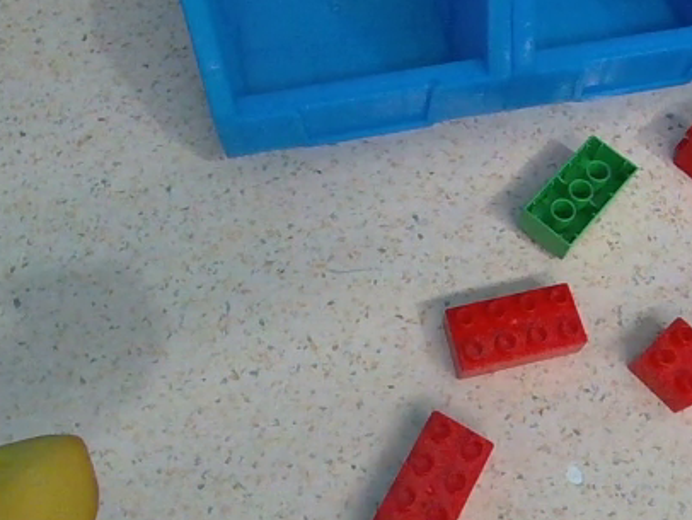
Input: hey, quick one: which side does the green lego at (575, 196) need to scoot toward to be centred horizontally in the picture? Return JSON.
Output: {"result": "left"}
Input: To get to the green lego at (575, 196), must the red lego at (416, 517) move right or left in the picture? Return JSON.
Output: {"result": "right"}
Input: Which direction in the image, down or up, should the red lego at (416, 517) be moved toward the green lego at (575, 196)? Return JSON.
Output: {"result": "up"}
